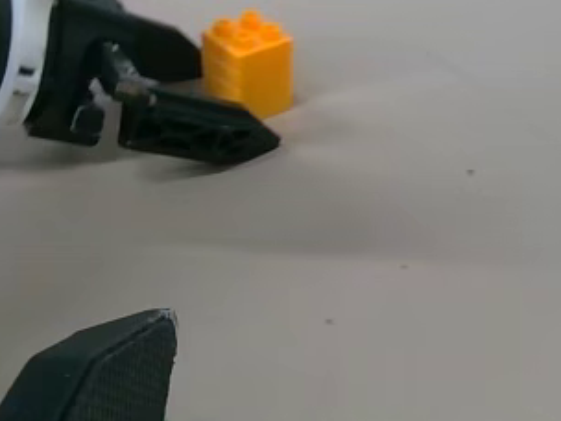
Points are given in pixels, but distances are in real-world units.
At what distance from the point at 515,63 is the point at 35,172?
10.20 inches

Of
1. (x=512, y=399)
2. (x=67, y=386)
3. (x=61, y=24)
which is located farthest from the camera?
(x=61, y=24)

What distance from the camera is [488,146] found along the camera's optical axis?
0.339 metres

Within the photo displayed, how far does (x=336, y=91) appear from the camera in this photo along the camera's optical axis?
37.6 cm

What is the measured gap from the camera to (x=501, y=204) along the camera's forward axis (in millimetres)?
303

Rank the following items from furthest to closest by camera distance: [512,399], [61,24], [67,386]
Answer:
1. [61,24]
2. [512,399]
3. [67,386]

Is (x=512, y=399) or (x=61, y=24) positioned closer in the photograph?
(x=512, y=399)

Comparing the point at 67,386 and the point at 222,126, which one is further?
the point at 222,126

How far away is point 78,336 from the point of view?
0.085 metres

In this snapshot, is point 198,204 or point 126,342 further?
point 198,204

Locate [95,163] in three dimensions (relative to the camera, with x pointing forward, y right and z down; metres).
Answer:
(0.323, -0.078, -0.020)

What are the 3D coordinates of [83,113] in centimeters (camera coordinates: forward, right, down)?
(29.8, -7.6, -3.8)

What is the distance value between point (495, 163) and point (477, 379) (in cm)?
13.0

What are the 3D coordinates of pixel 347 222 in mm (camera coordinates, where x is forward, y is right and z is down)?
(293, 28, 5)

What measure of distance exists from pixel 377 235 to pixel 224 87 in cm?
11.0

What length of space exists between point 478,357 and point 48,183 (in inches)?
7.34

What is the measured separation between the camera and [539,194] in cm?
30.9

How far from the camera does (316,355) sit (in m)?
0.239

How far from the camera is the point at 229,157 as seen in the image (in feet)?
1.051

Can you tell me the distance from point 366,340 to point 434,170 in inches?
4.28

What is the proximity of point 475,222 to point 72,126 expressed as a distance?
165 millimetres

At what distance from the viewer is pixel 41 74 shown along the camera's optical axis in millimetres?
287

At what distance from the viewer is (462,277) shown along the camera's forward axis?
26.7 cm
